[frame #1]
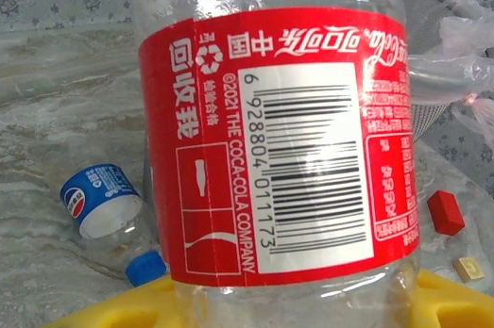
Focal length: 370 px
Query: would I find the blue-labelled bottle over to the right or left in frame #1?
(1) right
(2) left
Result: 2
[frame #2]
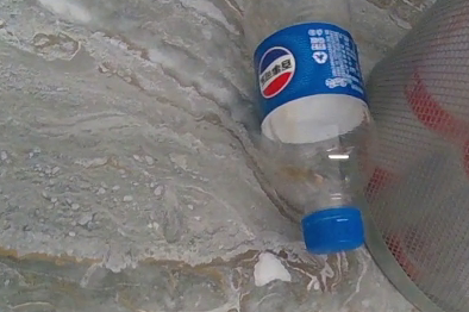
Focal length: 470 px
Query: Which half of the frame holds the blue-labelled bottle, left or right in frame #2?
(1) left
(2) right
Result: 2
